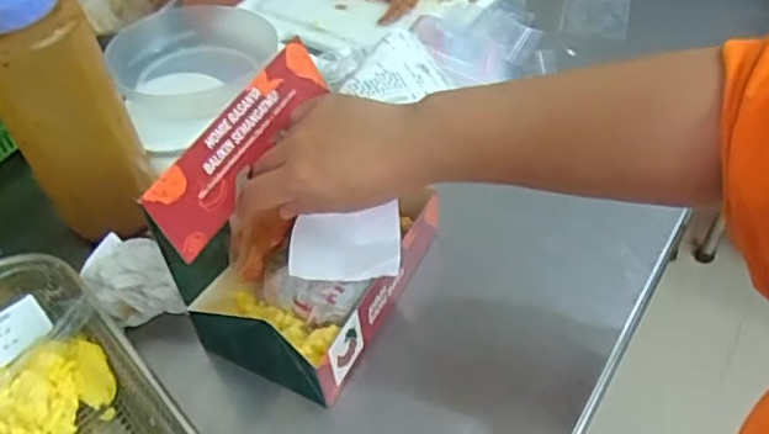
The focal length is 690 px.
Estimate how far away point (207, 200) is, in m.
0.422
